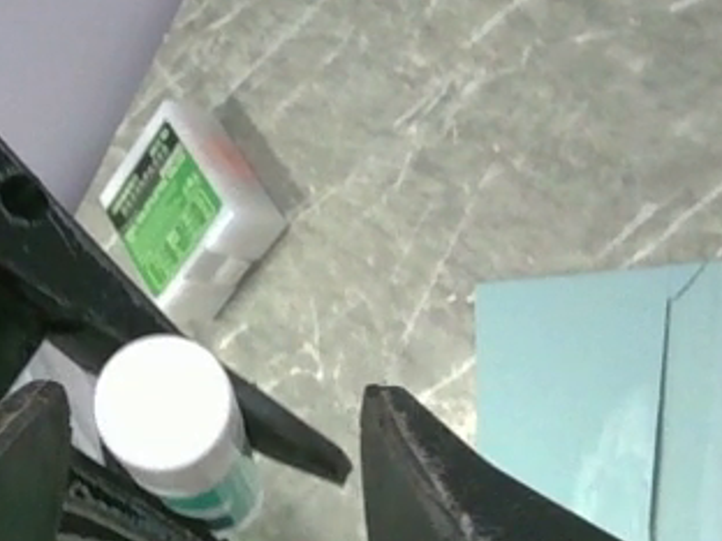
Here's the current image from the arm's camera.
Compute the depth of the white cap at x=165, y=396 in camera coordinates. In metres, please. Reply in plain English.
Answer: The distance between the lens and the white cap at x=165, y=396 is 0.14 metres.
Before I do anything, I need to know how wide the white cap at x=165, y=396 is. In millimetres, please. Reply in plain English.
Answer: Measured across, the white cap at x=165, y=396 comes to 20 millimetres.
